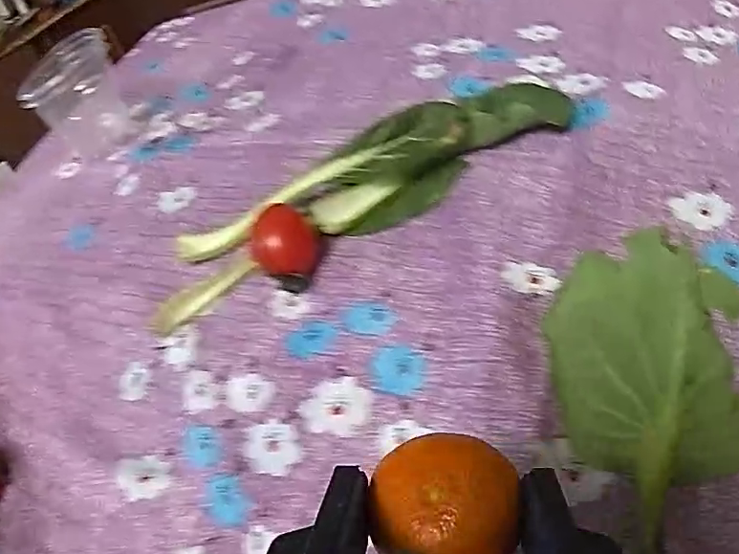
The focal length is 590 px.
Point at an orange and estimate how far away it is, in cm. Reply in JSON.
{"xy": [443, 493], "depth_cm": 11.1}
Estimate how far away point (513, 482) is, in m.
0.12
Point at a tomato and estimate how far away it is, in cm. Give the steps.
Location: (283, 242)
Edge pixels: (250, 239), (320, 239)
Apparent size = 320 − 250 = 70 px
True size ≈ 3.0 cm
Depth = focal length × true size ÷ apparent size = 590 × 3.0 ÷ 70 = 25.3 cm
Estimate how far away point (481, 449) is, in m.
0.12
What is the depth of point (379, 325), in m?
0.23
